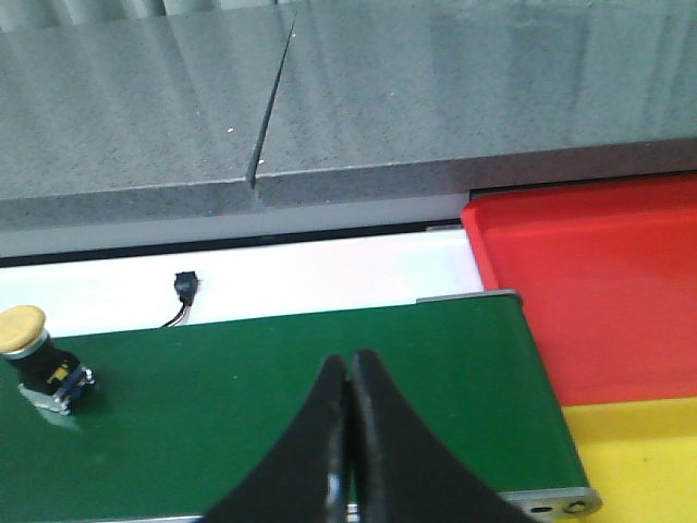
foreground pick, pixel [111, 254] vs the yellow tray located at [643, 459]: the yellow tray located at [643, 459]
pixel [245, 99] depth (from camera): 67.9 centimetres
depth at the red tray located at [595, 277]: 50.5 centimetres
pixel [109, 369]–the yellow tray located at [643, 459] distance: 38.1 centimetres
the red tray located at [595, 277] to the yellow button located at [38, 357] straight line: 45.9 centimetres
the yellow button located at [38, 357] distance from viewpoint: 34.0 centimetres
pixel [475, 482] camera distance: 6.8 centimetres
